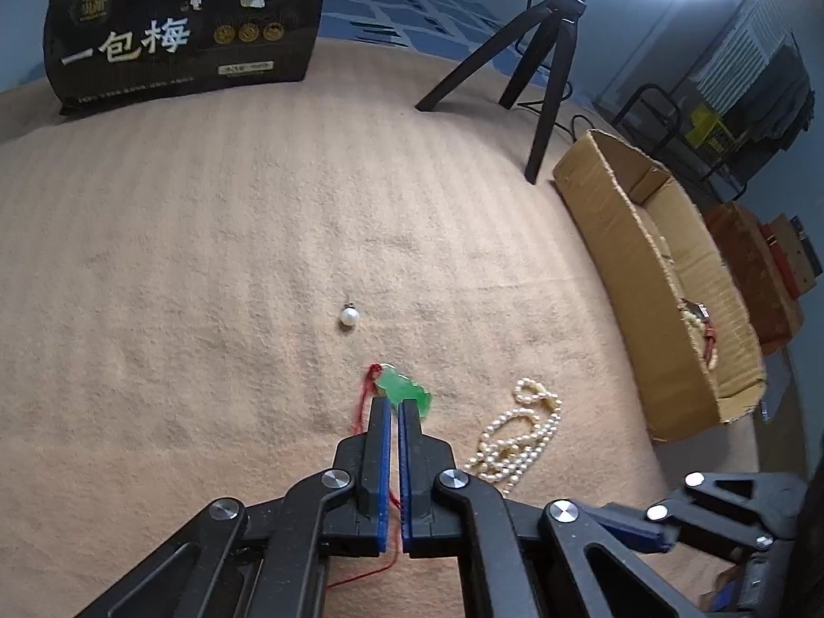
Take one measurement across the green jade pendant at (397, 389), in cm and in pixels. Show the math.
Physical size: about 2.8 cm
Endpoints: (379, 376), (428, 411)
Size in the image = sqrt((428 - 379)^2 + (411 - 376)^2) = 60 px
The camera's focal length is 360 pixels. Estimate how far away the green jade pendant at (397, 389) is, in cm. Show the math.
Depth = focal length * physical size / size in the image = 360 * 2.8 / 60 = 16.8 cm
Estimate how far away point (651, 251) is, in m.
0.186
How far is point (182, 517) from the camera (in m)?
0.110
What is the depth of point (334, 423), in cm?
14.8
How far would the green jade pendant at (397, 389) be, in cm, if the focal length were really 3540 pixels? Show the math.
Depth = focal length * physical size / size in the image = 3540 * 2.8 / 60 = 165.2 cm
